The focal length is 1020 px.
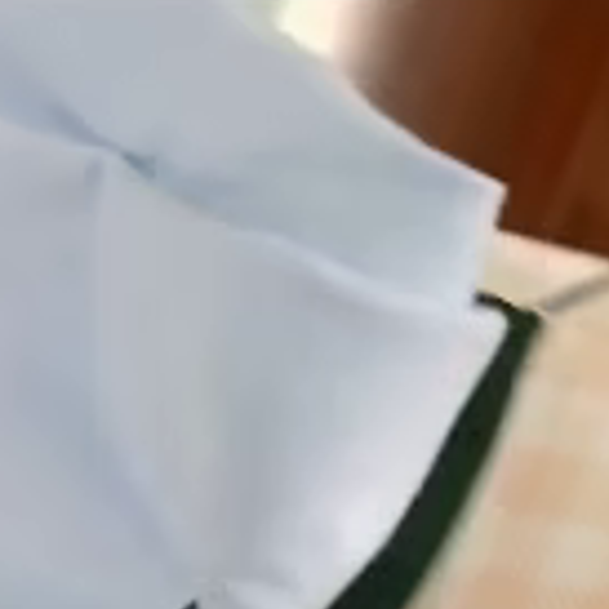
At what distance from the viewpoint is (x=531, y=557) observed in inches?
21.25

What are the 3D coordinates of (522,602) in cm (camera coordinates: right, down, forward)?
(11.7, 16.0, 54.2)

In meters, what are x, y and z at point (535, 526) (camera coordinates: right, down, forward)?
(0.122, 0.117, 0.537)

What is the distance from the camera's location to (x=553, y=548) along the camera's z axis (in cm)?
54.4

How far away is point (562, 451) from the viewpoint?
1.758ft

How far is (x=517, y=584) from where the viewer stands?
0.54 m

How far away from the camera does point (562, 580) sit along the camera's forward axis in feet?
1.80

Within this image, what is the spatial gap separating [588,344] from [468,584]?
0.452 ft

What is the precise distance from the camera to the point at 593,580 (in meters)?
0.56

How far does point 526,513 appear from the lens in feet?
1.75

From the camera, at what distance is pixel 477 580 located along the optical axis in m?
0.53

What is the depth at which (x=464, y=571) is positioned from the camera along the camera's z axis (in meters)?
0.53

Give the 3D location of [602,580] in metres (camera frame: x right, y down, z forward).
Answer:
(0.164, 0.152, 0.560)
